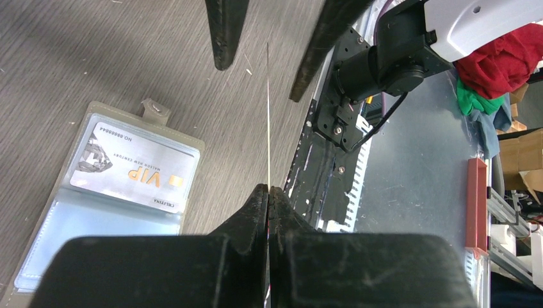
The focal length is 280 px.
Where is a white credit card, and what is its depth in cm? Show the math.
Pixel: (130, 169)
Endpoints: (125, 199), (145, 138)
Size in the image = sqrt((145 - 125)^2 + (199 - 138)^2) = 64 px
Physical size: about 5.4 cm
Depth = focal length * physical size / size in the image = 280 * 5.4 / 64 = 23.6 cm
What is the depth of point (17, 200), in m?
0.197
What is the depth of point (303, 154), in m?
0.356
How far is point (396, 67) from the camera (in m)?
0.312
